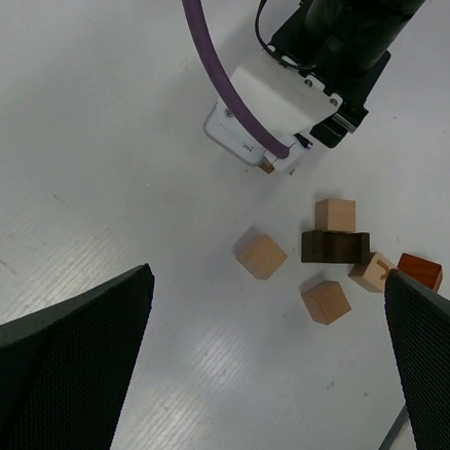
Query: Pushing it toward the image centre, which direction does the dark block near (323, 247) go: right or left?
Result: left
Query: If someone said the camera shows the dark block near (323, 247) on the gripper's right, would you agree or disagree?
Result: agree
